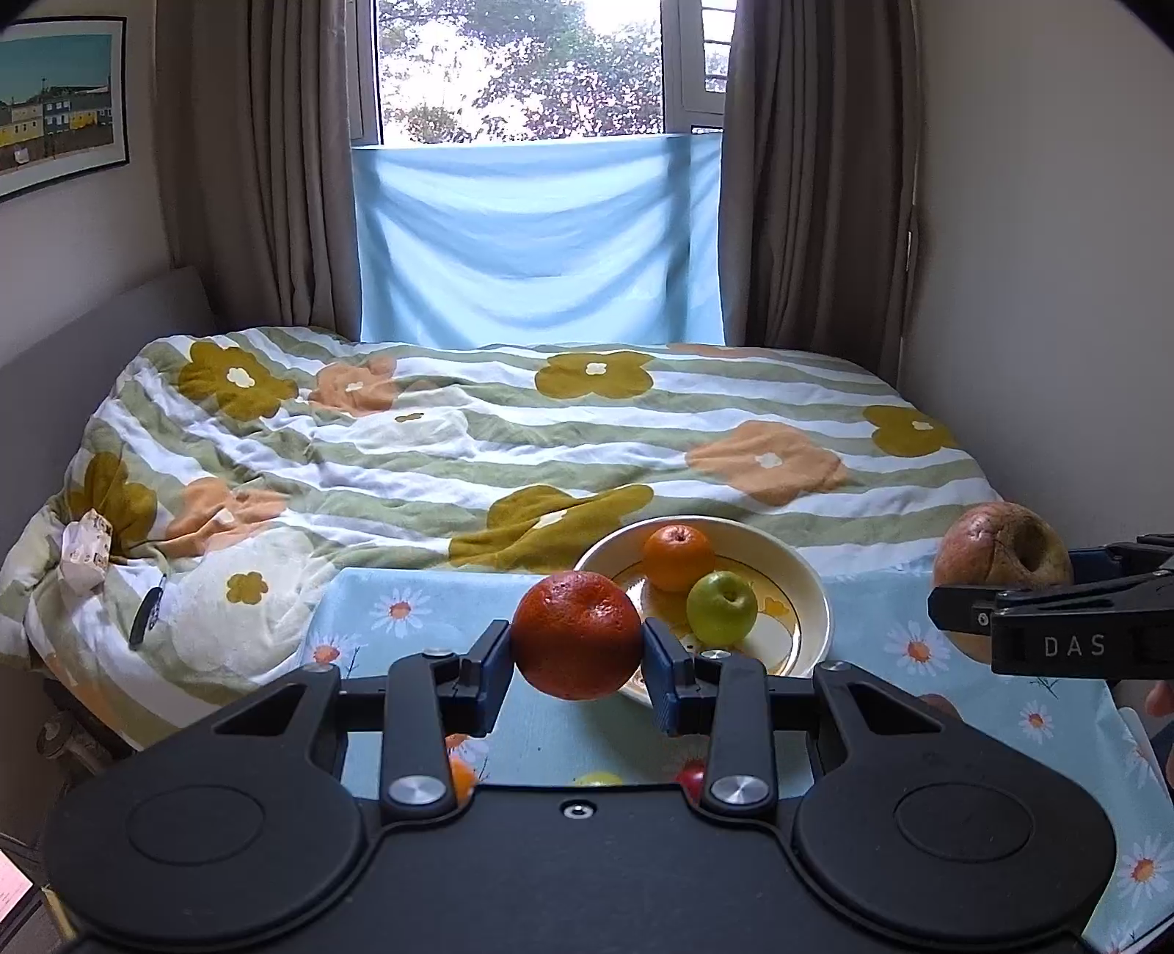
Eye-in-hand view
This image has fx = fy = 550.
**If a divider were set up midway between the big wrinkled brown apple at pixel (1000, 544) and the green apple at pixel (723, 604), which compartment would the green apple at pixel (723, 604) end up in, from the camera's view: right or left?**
left

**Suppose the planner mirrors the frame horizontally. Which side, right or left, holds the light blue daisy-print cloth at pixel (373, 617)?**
right

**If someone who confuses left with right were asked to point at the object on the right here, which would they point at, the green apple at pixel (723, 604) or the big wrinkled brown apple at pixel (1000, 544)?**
the green apple

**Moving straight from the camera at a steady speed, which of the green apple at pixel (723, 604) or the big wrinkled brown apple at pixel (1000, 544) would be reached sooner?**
the big wrinkled brown apple

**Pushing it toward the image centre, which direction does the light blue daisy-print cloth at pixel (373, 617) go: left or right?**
right

